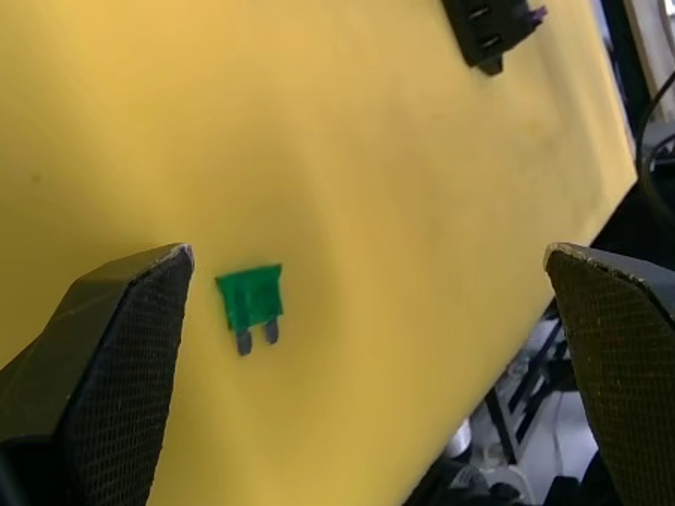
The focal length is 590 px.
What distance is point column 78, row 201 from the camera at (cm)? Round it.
It's about 11 centimeters away.

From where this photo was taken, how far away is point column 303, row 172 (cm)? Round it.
The camera is 17 centimeters from point column 303, row 172.

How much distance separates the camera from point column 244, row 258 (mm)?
Around 141 millimeters.

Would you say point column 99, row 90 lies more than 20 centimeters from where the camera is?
No.

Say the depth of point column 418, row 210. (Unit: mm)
Close to 222 millimeters.

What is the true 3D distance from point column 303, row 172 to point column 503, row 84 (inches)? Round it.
Best guess: 8 inches.

